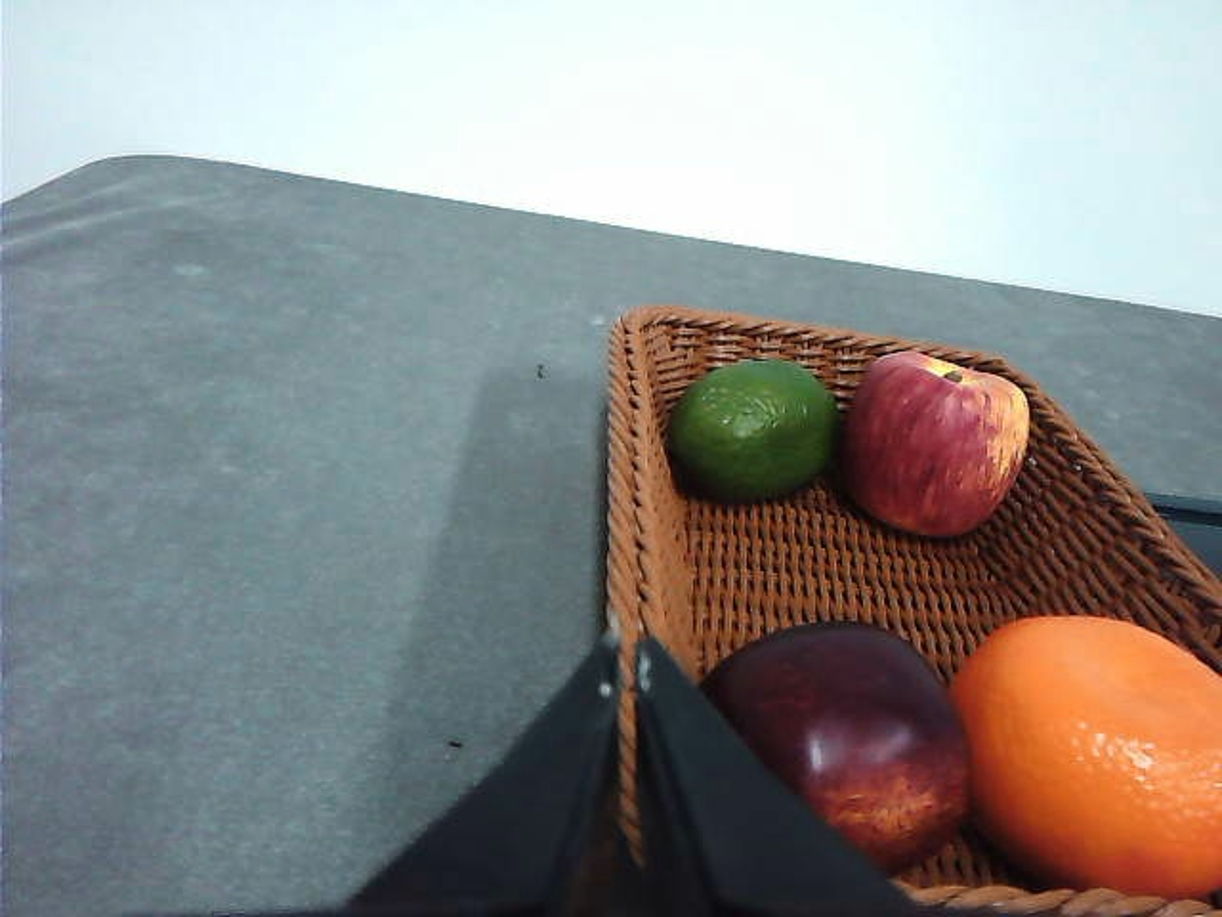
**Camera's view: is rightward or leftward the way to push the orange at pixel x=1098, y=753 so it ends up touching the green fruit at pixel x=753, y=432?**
leftward

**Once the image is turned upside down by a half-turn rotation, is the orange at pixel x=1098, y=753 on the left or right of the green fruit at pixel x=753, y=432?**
left

